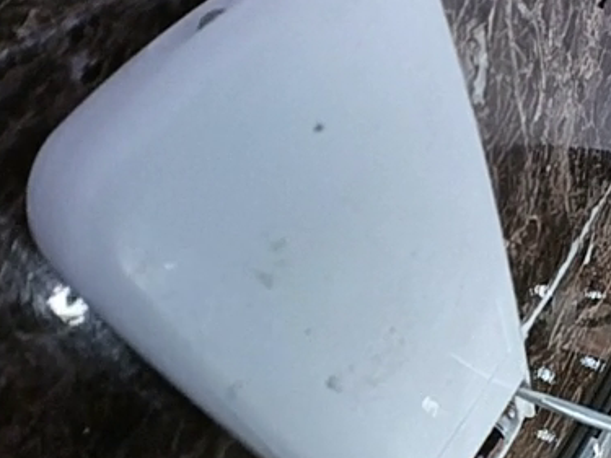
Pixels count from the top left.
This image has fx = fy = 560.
Checking: how far is the point at (x=313, y=338) from the point at (x=533, y=431)?
[A] 0.04 m
[B] 0.08 m
[C] 0.36 m
[D] 0.17 m
[D] 0.17 m
Distance of the point at (x=386, y=137) relative to the point at (x=69, y=219)?
[A] 0.04 m
[B] 0.06 m
[A] 0.04 m
At what distance from the camera does the point at (x=416, y=435) appear?
[A] 0.13 m
[B] 0.18 m
[C] 0.27 m
[D] 0.09 m
[D] 0.09 m
